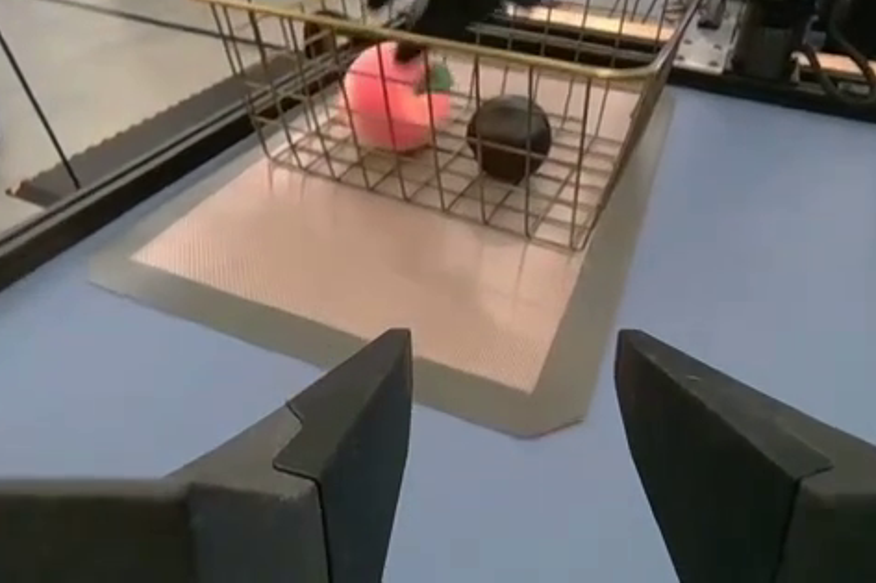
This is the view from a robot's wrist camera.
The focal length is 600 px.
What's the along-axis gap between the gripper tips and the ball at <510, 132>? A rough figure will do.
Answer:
Roughly 30 cm
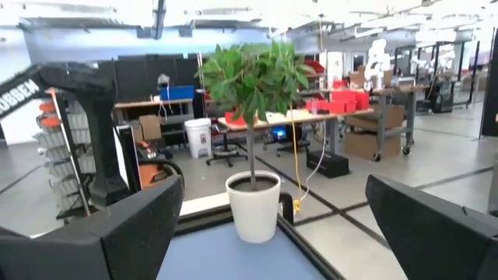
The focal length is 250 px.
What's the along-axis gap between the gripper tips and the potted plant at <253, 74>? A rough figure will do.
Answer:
Roughly 40 cm
